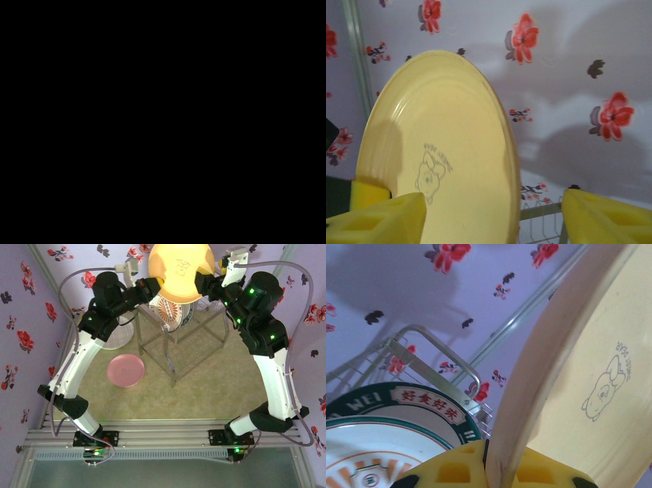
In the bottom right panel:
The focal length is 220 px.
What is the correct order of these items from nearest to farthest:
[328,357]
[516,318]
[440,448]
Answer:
[440,448], [328,357], [516,318]

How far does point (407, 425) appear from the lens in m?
0.165

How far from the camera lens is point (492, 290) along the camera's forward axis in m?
0.634

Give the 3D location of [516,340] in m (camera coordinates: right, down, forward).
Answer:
(0.098, -0.090, 0.797)

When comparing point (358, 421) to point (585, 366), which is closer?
point (585, 366)

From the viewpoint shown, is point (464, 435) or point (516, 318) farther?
point (516, 318)

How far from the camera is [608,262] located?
0.047 metres

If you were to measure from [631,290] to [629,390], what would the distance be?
81 millimetres

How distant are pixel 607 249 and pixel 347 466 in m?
0.206

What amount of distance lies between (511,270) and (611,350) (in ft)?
1.826

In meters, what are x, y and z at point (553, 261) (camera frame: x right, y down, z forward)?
(0.200, -0.321, 0.683)

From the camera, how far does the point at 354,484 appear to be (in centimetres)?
17.2

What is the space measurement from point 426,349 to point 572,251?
0.545m

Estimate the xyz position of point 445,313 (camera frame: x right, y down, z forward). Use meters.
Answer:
(-0.117, -0.143, 0.605)

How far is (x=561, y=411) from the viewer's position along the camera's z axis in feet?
0.377

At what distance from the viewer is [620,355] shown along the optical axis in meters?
0.127

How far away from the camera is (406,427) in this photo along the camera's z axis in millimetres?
166

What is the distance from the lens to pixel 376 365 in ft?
1.497

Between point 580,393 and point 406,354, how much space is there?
385mm

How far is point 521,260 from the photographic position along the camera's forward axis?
602 mm

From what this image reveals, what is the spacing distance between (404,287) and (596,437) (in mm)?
470

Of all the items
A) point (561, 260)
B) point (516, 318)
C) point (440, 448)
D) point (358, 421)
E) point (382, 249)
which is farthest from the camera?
point (516, 318)

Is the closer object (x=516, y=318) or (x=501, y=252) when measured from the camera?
(x=501, y=252)
